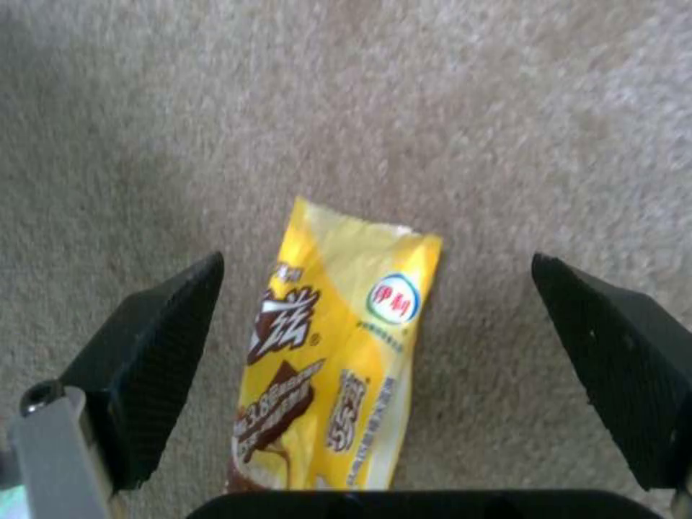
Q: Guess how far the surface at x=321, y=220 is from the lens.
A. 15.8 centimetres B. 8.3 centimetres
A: A
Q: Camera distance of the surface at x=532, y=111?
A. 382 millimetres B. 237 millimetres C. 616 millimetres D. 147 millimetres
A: D
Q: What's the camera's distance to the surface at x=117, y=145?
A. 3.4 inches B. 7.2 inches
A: B
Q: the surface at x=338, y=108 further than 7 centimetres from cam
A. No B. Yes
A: B
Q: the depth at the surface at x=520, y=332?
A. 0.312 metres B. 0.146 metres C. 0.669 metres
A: B
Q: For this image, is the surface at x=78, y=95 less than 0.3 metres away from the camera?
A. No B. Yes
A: B
